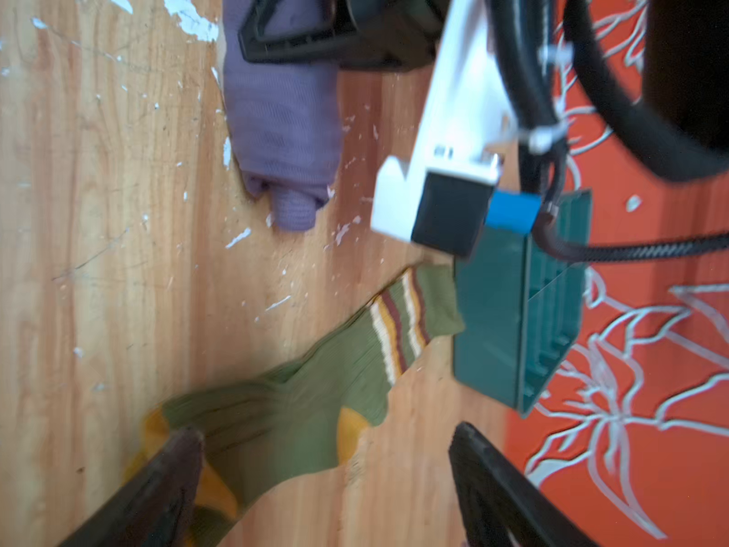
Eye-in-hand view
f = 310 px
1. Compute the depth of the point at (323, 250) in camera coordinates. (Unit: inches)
9.1
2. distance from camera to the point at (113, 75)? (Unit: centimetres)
12.4
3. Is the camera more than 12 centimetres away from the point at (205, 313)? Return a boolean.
true
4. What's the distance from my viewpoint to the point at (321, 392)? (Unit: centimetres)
22.9
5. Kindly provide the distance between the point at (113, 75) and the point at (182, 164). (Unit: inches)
1.7
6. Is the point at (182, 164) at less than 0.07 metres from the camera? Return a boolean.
false
